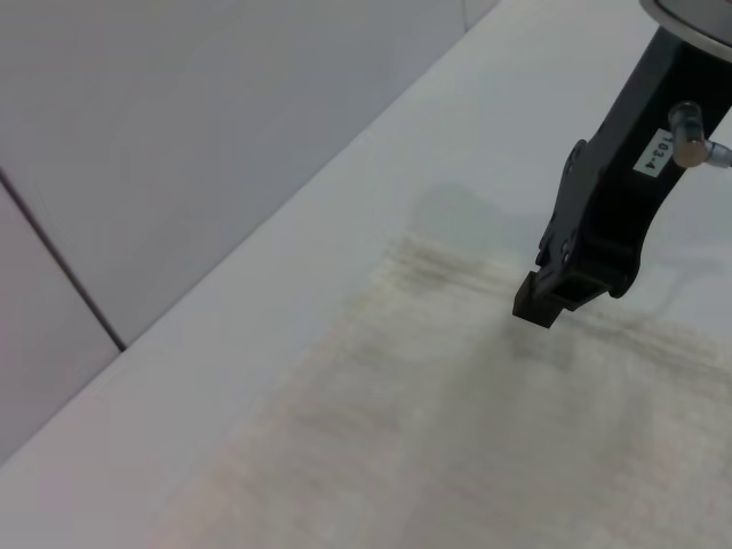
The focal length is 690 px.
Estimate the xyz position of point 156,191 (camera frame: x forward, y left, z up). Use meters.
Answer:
(0.397, 0.115, 0.049)

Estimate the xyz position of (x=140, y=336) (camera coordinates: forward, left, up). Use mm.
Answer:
(433, 135, -37)

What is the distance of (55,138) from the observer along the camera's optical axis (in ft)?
1.112

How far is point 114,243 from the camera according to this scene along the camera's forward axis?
0.389 m

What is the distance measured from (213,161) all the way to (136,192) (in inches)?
2.16

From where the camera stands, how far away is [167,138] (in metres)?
0.390

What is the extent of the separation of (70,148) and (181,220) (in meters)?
0.086

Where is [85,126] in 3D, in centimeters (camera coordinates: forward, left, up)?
(34.8, 13.5, 7.5)

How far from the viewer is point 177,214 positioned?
16.36 inches

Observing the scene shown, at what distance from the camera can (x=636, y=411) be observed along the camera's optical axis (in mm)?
333

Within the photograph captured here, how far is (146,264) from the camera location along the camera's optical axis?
41.2cm

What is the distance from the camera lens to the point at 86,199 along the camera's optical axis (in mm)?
365

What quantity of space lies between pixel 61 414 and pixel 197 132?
0.598 ft

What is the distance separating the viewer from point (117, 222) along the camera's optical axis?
0.385m

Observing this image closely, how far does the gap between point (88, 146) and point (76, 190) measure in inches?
0.91

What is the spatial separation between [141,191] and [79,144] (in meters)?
0.047

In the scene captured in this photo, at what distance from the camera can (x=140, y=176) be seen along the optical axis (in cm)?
38.5
